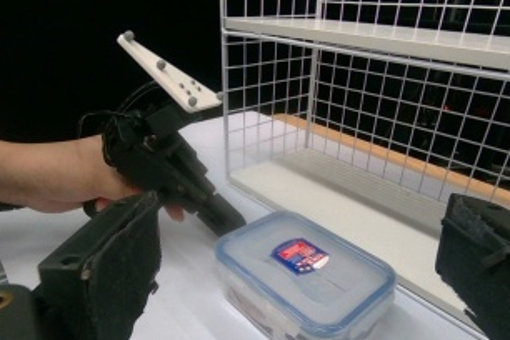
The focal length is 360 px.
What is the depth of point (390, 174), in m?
0.502
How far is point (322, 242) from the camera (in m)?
0.294
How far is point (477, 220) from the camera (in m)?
0.081
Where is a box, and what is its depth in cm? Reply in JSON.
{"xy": [307, 279], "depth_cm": 25.5}
